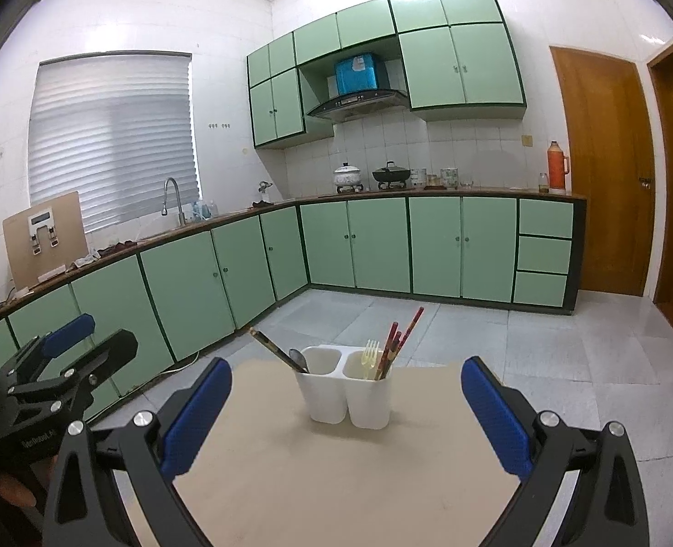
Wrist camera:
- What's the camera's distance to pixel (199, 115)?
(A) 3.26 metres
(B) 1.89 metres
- (B)
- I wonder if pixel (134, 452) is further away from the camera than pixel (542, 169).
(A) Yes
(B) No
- (B)
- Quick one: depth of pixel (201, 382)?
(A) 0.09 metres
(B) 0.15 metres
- (A)
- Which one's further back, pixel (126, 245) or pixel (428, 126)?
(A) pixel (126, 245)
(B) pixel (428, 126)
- (B)
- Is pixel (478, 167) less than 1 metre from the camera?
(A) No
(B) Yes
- (A)
